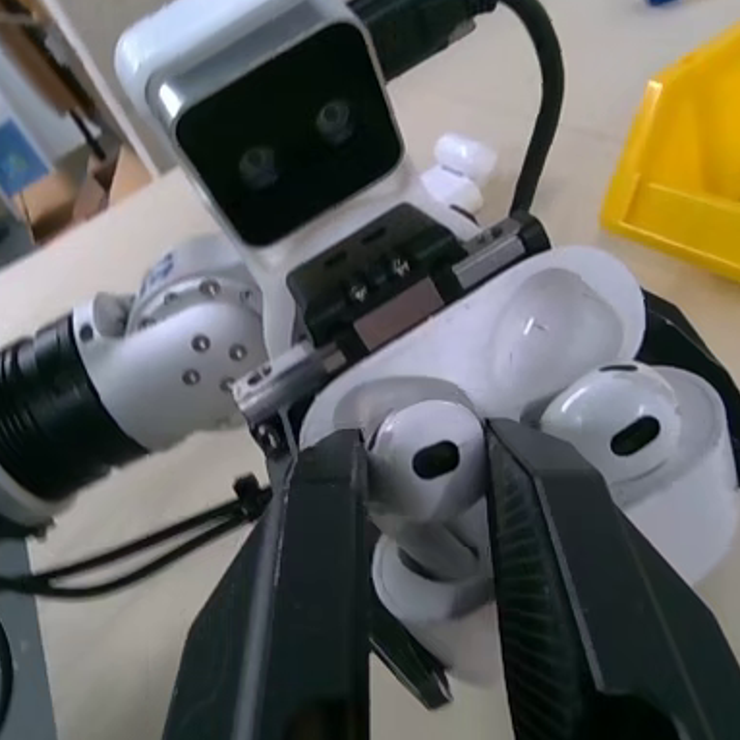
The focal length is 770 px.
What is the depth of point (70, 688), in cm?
30.1
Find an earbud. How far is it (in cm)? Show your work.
Location: (617, 412)
Opposite edges: (578, 379), (661, 462)
Apparent span = √((661 − 578)² + (462 − 379)²) = 117 px
Physical span ≈ 1.8 cm
Distance from the camera = focal length × physical span / apparent span = 770 × 1.8 / 117 = 11.8 cm
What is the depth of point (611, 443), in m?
0.116
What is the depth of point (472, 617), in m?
0.116
